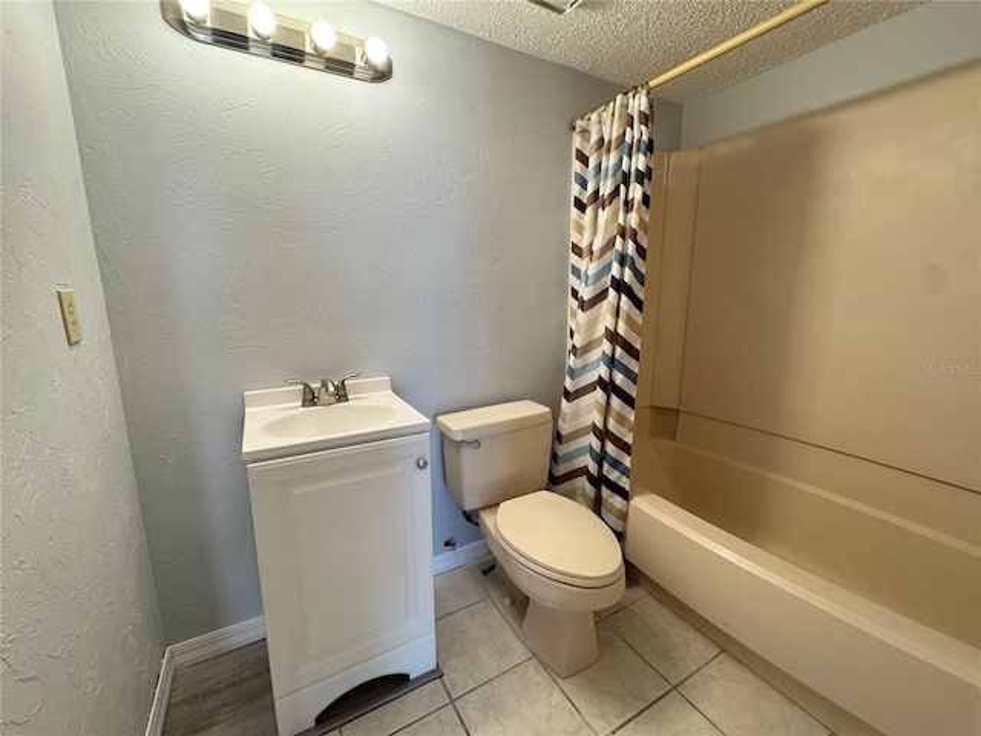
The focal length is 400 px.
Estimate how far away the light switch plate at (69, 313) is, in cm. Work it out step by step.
Opposite edges: (63, 287), (76, 344)
True size ≈ 12.5 cm
Size in pixels = √((76 - 63)² + (344 - 287)²) = 58 px
Depth = focal length · true size / size in pixels = 400 · 12.5 / 58 = 86.2 cm
